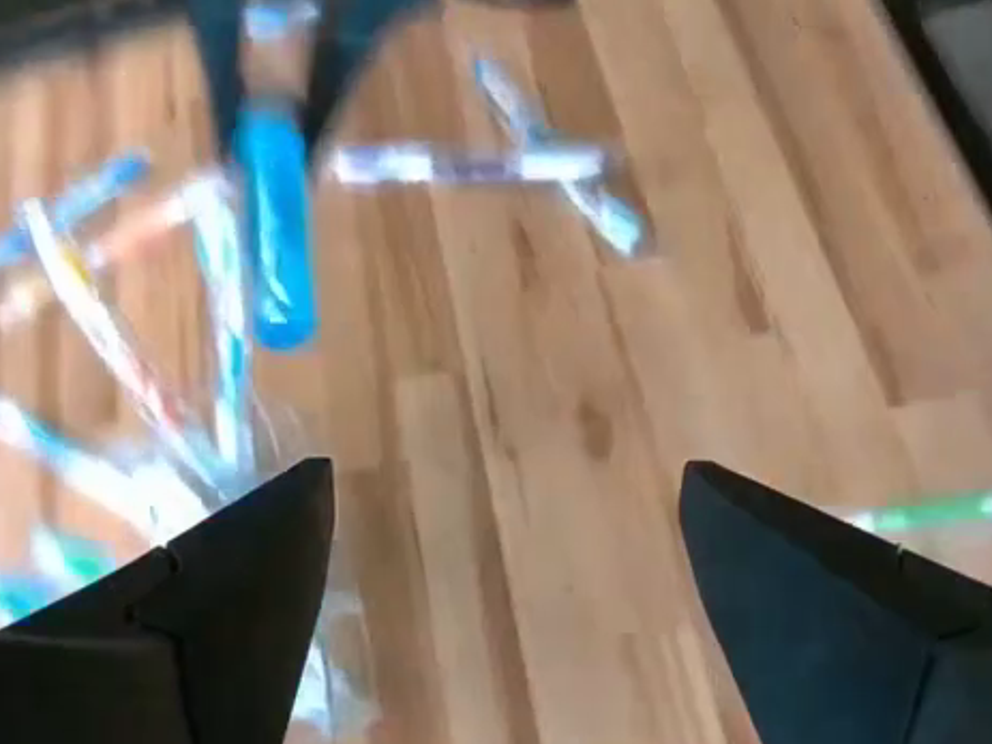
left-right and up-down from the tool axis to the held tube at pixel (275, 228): 6 cm left / 3 cm up
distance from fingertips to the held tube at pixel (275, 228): 14 cm
